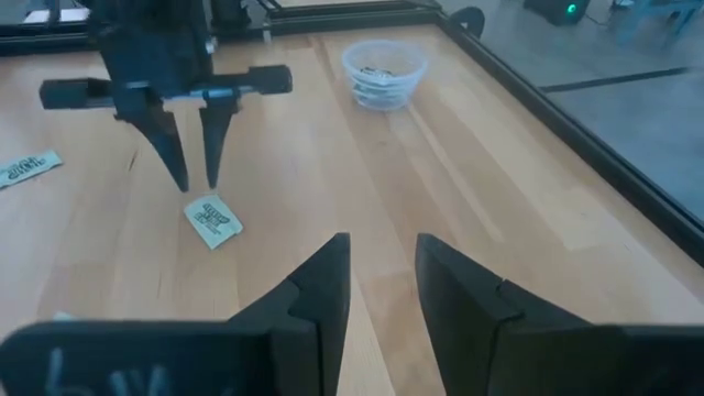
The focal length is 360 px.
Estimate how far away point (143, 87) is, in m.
0.25
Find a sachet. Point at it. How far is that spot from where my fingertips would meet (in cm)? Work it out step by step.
Where the fingertips would meet: at (386, 257), depth ≈ 10.9 cm
Sachet: at (212, 218), depth ≈ 32.4 cm
Ahead = object depth - fingertip depth = 32.4 - 10.9 = 21.5 cm
Right of the fingertips ≈ -13.7 cm
Down from the fingertips ≈ 0.1 cm
Distance = √(ahead² + right² + down²) = √(21.5² + (-13.7)² + 0.1²) = 25.5 cm
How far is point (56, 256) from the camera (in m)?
0.29
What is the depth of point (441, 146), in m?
0.41
